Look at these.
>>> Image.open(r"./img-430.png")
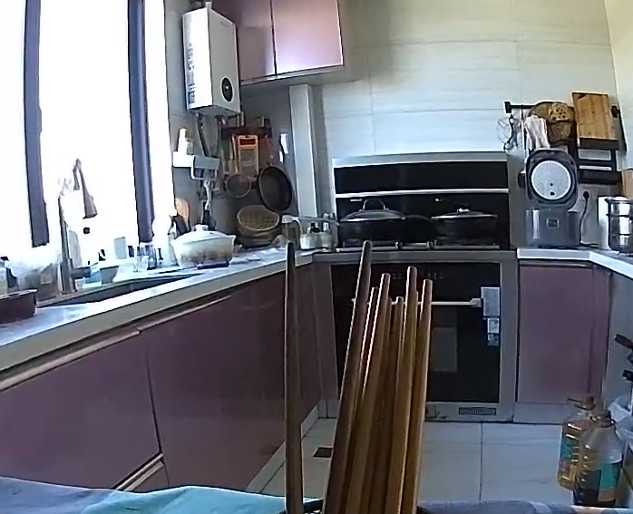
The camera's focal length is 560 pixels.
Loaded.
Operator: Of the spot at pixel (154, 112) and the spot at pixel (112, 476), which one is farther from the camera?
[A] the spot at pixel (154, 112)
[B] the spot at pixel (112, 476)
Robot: A
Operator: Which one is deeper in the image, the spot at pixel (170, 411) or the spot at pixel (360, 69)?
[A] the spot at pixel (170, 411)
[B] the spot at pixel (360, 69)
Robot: B
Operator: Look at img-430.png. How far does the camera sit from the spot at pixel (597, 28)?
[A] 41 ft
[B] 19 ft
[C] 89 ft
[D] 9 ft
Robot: D
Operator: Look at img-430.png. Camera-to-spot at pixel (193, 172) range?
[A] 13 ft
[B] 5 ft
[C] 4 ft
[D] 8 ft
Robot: D
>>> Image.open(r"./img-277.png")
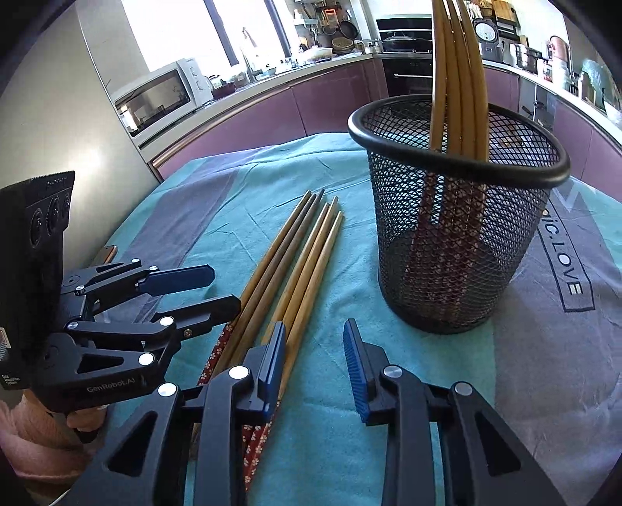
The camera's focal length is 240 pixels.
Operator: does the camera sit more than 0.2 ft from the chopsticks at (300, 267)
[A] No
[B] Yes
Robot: B
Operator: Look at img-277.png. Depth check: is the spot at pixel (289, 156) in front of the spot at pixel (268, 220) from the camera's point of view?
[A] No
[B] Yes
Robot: A
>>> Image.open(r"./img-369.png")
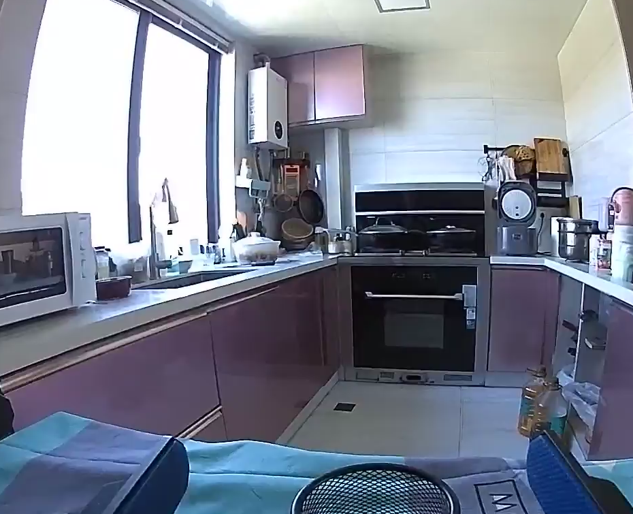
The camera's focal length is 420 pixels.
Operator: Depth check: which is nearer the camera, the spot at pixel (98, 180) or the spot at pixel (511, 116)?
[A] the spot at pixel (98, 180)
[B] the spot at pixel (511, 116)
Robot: A
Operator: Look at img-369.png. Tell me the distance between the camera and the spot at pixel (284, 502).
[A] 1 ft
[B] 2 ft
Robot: A
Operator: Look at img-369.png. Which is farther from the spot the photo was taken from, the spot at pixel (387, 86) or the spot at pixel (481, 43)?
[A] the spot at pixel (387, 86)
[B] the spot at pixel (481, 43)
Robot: A
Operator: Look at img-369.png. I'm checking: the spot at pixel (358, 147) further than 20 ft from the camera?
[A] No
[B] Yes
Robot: A
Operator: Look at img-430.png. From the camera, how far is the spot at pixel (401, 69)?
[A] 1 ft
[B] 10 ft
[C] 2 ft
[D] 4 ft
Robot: B
